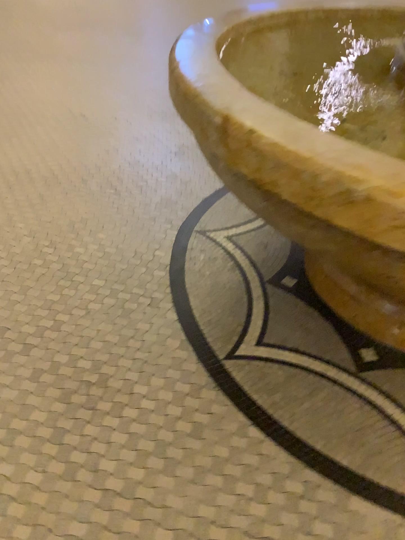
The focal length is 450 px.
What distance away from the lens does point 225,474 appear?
3.69ft

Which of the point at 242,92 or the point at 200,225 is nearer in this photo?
the point at 242,92

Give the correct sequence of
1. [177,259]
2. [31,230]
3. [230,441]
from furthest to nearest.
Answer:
[31,230] → [177,259] → [230,441]

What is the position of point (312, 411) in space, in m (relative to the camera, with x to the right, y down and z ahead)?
(0.32, 0.42, 1.27)

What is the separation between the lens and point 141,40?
436cm

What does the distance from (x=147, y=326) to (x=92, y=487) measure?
1.75 feet

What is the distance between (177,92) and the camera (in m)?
1.11

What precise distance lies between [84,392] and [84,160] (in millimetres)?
1461

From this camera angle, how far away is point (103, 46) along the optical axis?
4.13 meters

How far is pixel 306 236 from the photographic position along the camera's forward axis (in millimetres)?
903

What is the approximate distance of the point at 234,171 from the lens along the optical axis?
0.99 metres

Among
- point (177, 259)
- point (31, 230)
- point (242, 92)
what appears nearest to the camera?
point (242, 92)

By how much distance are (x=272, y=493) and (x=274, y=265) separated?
0.88 metres

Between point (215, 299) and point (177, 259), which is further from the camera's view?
point (177, 259)

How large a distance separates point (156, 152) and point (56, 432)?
1.69 metres

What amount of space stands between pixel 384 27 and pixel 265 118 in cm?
151

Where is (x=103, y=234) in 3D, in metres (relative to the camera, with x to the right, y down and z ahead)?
(-0.42, -0.13, 1.88)

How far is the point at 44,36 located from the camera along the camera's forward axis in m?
4.30

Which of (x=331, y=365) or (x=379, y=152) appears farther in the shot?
(x=379, y=152)

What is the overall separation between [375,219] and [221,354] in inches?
32.3

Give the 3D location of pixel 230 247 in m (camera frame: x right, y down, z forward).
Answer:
(0.12, -0.07, 1.85)

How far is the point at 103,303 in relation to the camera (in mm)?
1574

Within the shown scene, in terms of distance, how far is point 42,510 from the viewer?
1.05 metres
